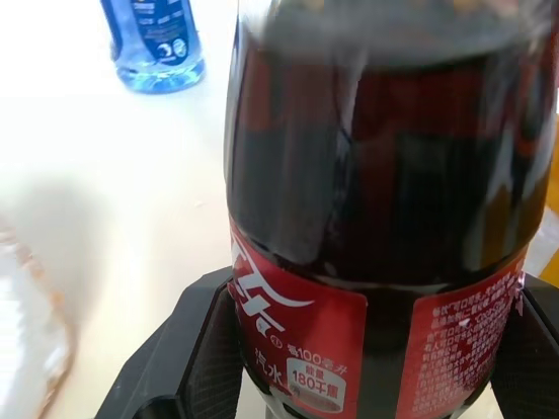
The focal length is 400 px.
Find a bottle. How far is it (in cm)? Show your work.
Pixel: (156, 45)
Endpoints: (113, 50), (196, 34)
Size in the image = √((196 - 113)² + (50 - 34)²) = 85 px
Actual size ≈ 6.7 cm
Distance = focal length · actual size / size in the image = 400 · 6.7 / 85 = 31.5 cm
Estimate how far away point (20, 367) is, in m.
0.134
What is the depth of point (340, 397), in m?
0.064
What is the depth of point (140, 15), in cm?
29.1
